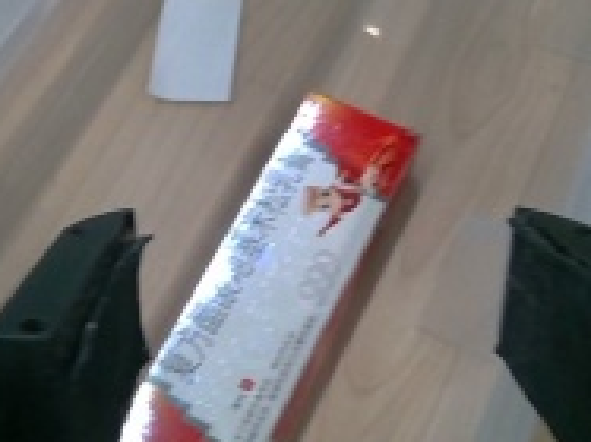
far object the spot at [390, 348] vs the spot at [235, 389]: The spot at [390, 348].
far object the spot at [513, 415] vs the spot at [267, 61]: The spot at [267, 61].
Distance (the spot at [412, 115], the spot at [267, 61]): 2.3 in.
